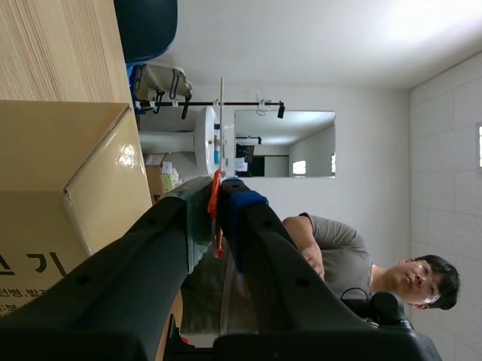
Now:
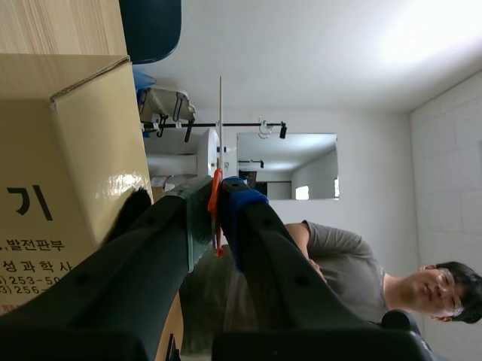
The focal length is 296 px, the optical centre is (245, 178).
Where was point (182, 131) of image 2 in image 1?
[179, 108]
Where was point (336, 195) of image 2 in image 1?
[332, 171]
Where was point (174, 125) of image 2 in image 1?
[171, 104]
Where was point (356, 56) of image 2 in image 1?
[357, 33]
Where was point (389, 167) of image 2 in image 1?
[386, 146]
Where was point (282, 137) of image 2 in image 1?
[280, 117]
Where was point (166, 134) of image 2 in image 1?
[162, 110]
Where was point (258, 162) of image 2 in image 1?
[256, 138]
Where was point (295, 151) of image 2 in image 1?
[293, 126]
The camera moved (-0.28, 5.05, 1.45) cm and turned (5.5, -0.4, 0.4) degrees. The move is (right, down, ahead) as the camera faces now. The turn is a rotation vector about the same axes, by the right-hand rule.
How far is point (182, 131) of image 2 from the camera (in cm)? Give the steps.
Match in image 1: (179, 108)
Lens distortion: small
Without the rotation = (179, 108) rotated by (-5.5, 0.4, -0.4) degrees = (182, 138)
Shift in y = 138 - 131 = 7 px, too small to triangulate
Depth by eye ~ 247.9 cm
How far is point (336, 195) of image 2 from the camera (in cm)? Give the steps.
Match in image 1: (332, 171)
Lens distortion: small
Without the rotation = (332, 171) rotated by (-5.5, 0.4, -0.4) degrees = (334, 199)
Shift in y = 199 - 195 = 4 px, too small to triangulate
Depth by eye ~ 257.6 cm
